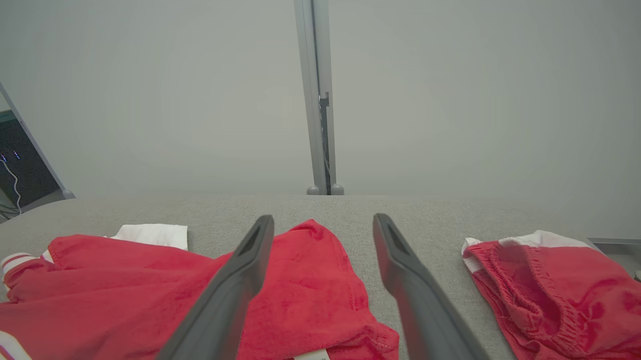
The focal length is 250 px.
Looking through the camera, pixel <135, 97> is about 69.3 centimetres away.
Pixel <47, 266> has a depth from the camera of 25.4 centimetres.
The depth of pixel <420, 338> is 6.2 centimetres.
In this image, the depth of pixel <149, 43> is roughly 61.1 centimetres.
